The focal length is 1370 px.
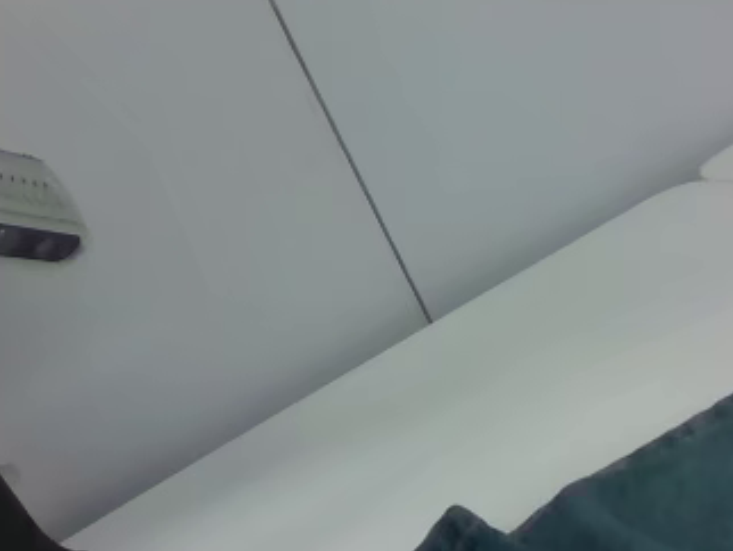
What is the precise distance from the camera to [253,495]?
757 millimetres

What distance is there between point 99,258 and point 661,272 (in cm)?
32.9

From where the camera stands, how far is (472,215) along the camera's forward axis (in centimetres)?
89.5

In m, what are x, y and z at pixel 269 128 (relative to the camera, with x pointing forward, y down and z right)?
(0.844, -0.090, -0.059)

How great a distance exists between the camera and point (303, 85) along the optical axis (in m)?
0.84

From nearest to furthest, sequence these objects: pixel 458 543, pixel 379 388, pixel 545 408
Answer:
pixel 458 543 < pixel 545 408 < pixel 379 388

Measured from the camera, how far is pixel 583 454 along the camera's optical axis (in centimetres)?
62.5

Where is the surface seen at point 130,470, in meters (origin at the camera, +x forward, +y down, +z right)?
(0.854, 0.121, -0.147)

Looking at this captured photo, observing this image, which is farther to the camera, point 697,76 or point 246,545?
point 697,76

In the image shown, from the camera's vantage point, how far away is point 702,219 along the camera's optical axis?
2.718ft

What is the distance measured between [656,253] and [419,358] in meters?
0.15

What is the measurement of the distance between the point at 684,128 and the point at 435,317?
20.9cm

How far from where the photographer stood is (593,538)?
52.2 centimetres

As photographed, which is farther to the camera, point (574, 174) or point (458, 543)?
point (574, 174)

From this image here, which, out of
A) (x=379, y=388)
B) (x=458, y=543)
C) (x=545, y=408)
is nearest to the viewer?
(x=458, y=543)

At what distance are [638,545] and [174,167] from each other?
0.42m

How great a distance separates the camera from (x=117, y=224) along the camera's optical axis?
0.82 m

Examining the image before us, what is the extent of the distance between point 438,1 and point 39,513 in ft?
1.31

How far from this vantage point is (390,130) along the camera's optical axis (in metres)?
0.87

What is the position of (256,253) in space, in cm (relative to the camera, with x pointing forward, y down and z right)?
(85.6, -1.4, -6.9)

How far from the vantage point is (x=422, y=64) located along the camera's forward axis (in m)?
0.86

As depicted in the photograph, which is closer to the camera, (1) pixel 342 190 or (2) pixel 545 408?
(2) pixel 545 408

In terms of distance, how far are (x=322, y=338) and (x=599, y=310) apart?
0.19 metres
